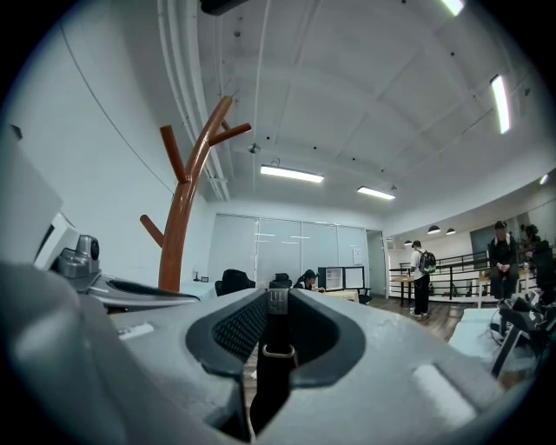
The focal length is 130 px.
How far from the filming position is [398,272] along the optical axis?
3341 mm

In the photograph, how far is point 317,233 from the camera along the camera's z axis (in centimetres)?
341.3

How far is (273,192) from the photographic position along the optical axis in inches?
135.50

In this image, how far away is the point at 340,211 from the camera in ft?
12.404

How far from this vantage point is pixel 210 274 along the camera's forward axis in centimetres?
260.2

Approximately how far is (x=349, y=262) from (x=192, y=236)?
12.909 feet

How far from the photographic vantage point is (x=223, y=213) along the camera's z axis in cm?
301.5

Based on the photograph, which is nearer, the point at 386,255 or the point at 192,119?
the point at 192,119

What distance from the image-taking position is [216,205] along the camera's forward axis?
3.025m

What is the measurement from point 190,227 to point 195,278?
1.096 m

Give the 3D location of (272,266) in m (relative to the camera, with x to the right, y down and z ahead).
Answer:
(-0.158, 1.014, 2.949)

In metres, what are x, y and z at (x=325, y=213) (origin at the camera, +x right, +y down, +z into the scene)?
(1.320, -0.262, 3.643)

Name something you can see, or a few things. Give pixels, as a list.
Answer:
- metal buckle (278, 355)

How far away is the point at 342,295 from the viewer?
2.045 m

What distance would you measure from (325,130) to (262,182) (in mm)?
1929

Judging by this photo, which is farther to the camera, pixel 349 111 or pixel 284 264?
pixel 284 264

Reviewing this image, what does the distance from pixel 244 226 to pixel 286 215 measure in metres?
1.085

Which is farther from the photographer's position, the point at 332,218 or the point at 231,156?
the point at 332,218
